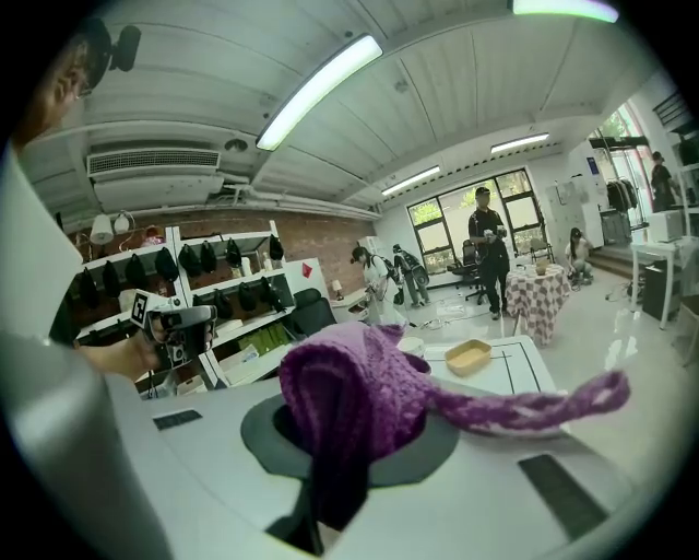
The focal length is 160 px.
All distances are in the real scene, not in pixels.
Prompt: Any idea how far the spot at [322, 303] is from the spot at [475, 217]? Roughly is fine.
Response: about 2.3 m

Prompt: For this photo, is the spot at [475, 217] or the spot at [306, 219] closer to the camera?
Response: the spot at [475, 217]

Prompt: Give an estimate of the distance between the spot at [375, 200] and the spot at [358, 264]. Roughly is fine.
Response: about 2.1 m

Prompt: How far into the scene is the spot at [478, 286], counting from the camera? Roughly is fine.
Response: about 2.8 m

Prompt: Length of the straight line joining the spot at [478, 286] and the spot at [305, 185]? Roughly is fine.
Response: about 3.9 m

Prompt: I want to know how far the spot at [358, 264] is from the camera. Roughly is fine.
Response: about 4.3 m

